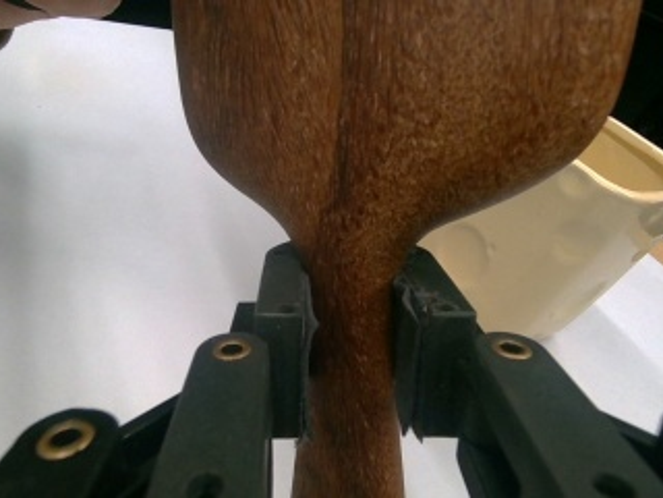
Operator: So how far away from us is pixel (23, 104) in this picture, in m?
Robot: That's 0.278 m.
Operator: So how far away from us is pixel (92, 79) in this picture, in m?
Robot: That's 0.322 m.
Operator: So how far away from us is pixel (390, 320) in this picture, in m?
Robot: That's 0.085 m.
Operator: So how far away from us is pixel (475, 90) in this picture, in m?
Robot: That's 0.076 m.
